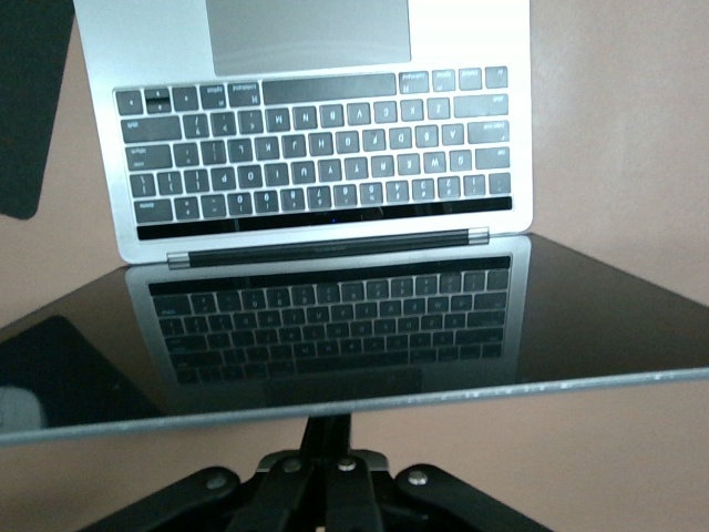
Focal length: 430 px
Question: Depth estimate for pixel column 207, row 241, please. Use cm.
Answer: 30.7 centimetres

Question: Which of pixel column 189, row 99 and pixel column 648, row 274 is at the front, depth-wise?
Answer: pixel column 189, row 99

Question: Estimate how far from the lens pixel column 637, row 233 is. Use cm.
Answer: 32.9 centimetres

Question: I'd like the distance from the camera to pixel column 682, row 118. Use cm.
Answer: 31.6 centimetres

